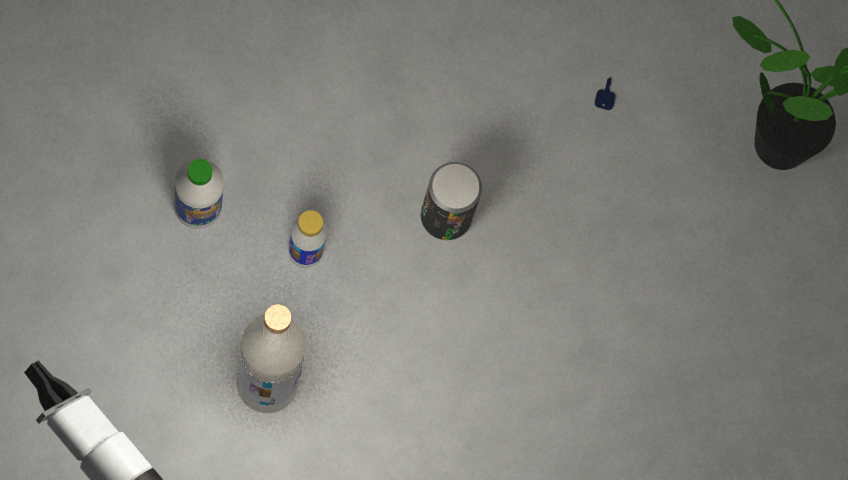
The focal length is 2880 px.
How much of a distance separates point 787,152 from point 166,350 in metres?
0.818

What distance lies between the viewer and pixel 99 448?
322.8cm

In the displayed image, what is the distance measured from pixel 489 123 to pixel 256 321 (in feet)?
1.608

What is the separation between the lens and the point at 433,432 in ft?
11.748

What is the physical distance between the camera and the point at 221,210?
3.641 m

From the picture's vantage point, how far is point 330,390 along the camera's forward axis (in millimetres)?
3585

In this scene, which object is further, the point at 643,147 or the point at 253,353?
the point at 643,147

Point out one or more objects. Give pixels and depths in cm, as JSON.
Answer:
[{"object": "can", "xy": [451, 200], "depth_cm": 354.5}, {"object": "key", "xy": [605, 97], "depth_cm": 373.2}]

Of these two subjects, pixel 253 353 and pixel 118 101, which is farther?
pixel 118 101

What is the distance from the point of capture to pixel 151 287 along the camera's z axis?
3603 mm

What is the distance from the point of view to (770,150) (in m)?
3.652

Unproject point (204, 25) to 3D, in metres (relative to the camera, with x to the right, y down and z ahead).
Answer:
(-0.283, -0.276, 3.715)

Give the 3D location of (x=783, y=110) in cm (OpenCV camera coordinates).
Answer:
(45.5, -16.4, 365.4)

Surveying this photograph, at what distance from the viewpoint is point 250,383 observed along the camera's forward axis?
11.365 feet

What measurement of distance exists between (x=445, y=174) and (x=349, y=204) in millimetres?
165

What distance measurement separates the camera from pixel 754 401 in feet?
11.913

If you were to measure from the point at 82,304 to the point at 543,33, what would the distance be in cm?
69.7

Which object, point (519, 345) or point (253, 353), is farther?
point (519, 345)
